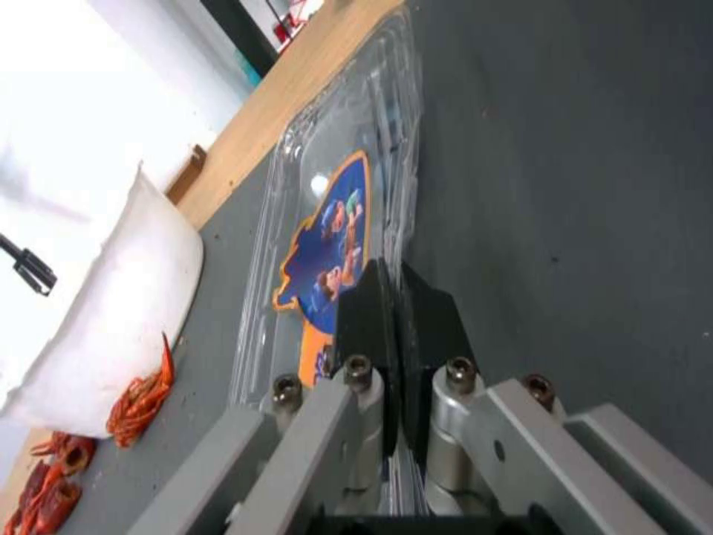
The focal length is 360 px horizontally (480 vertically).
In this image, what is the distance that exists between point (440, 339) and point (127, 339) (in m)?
0.303

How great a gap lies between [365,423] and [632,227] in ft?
0.325

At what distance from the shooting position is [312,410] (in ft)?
0.238

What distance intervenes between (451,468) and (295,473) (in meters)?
0.044

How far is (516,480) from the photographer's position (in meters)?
0.068

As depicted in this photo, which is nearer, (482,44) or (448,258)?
(448,258)

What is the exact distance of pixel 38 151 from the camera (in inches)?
24.79

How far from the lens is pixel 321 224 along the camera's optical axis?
180 millimetres

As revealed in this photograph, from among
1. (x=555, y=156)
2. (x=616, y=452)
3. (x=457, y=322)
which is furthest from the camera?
(x=555, y=156)

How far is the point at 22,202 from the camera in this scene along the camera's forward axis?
68.8 centimetres

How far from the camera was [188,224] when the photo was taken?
392mm

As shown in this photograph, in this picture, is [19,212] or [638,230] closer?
[638,230]

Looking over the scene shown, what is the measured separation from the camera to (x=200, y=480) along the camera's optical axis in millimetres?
62

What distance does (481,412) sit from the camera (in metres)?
0.076

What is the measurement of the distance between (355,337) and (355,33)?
338 millimetres

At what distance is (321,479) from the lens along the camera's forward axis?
0.210ft

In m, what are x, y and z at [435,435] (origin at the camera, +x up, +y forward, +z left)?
(-0.030, 0.088, -0.019)

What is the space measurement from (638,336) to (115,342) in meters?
0.346

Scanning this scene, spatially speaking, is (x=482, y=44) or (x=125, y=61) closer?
(x=482, y=44)

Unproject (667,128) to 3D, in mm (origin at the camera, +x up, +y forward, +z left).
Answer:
(36, 120, -103)

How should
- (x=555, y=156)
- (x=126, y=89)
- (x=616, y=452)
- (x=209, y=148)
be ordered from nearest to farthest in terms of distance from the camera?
(x=616, y=452)
(x=555, y=156)
(x=126, y=89)
(x=209, y=148)

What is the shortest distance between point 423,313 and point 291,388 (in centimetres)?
4.2

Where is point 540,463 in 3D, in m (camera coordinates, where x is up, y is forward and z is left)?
(-0.025, 0.062, -0.031)
